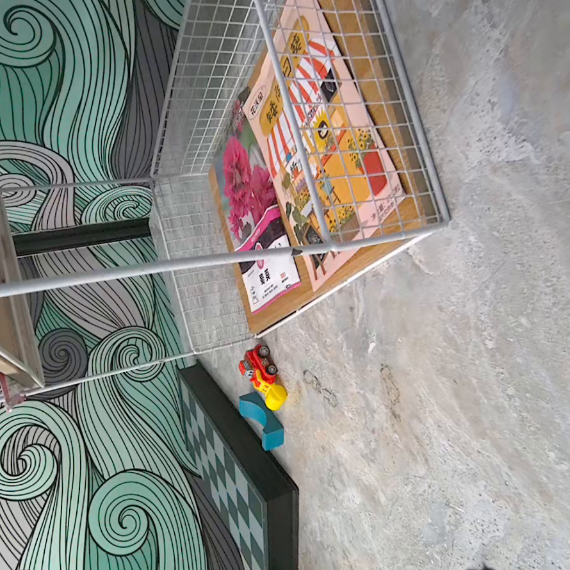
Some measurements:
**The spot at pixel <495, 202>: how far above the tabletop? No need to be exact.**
0 inches

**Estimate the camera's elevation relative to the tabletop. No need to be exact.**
8 inches

